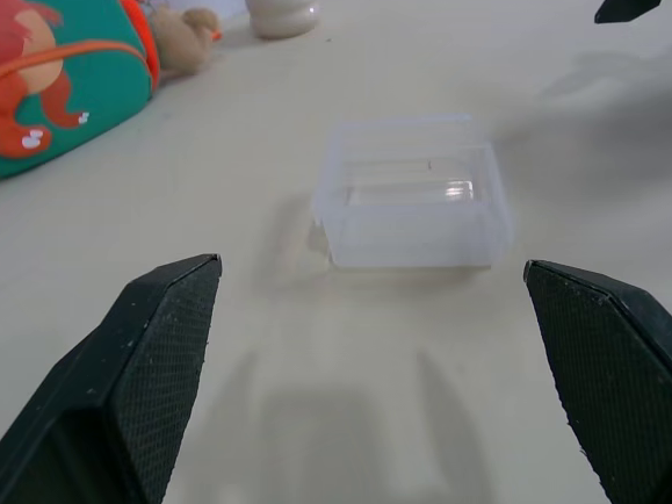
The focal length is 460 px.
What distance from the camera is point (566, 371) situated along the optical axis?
0.279ft

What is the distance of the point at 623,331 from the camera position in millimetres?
68

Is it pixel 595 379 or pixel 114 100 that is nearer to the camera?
pixel 595 379

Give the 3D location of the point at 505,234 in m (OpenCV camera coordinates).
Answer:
(0.080, -0.009, 0.214)

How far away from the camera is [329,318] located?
22.2 cm

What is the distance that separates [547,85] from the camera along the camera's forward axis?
14.05 inches

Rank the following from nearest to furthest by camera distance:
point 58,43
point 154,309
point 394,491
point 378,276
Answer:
point 154,309
point 394,491
point 378,276
point 58,43

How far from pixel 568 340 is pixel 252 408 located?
0.465 ft

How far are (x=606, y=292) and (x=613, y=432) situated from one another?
22 mm

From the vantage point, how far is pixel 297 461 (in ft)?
0.566

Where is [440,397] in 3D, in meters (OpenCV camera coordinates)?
(0.042, 0.058, 0.182)

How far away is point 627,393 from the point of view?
0.220ft

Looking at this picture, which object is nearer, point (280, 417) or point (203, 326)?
point (203, 326)

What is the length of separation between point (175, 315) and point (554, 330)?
7.2 centimetres

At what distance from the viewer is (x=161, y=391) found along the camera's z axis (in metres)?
0.071

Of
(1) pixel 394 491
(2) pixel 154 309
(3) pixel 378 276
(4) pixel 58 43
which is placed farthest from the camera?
(4) pixel 58 43

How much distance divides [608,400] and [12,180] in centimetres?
46.7

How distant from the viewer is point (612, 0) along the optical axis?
0.901 feet

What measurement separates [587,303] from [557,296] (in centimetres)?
1.2

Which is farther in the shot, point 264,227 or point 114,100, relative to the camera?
point 114,100

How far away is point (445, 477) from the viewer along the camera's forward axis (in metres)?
0.158

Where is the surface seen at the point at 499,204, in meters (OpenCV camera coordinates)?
(0.077, -0.022, 0.213)

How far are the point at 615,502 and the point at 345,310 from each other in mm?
160
